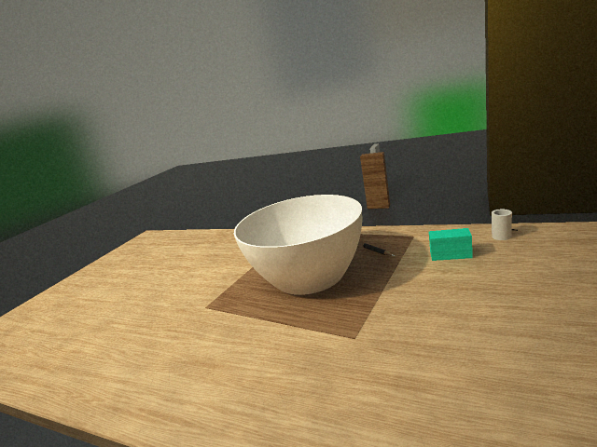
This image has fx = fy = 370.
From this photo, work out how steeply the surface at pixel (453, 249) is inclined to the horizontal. 90°
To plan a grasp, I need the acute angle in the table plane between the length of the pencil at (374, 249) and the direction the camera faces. 31°
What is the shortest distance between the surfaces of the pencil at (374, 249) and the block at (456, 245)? 71 millimeters
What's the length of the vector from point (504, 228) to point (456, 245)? 118 millimeters
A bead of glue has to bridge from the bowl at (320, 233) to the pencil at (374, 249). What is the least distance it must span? 58 millimeters
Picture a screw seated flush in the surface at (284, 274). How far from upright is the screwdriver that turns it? 68°
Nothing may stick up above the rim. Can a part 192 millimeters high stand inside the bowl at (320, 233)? No
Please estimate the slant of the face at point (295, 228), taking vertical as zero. 23°
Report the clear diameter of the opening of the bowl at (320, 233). 249 millimeters
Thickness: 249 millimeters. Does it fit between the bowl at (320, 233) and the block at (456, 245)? No
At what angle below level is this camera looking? 21°
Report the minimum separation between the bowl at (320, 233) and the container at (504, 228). 269 millimeters
